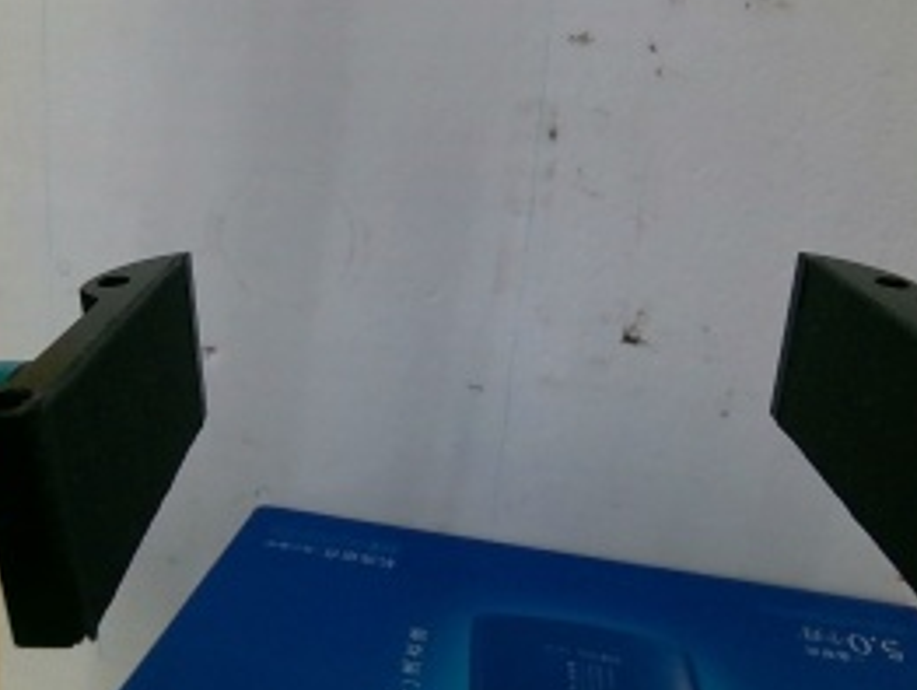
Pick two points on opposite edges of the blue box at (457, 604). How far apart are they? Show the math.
Real span ≈ 24.7 cm
Opposite edges: (187, 604), (894, 604)
Span in pixels = 894 - 187 = 707 px
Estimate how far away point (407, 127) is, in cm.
26.1
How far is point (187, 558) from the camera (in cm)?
30.7
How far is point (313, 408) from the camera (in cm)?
28.7
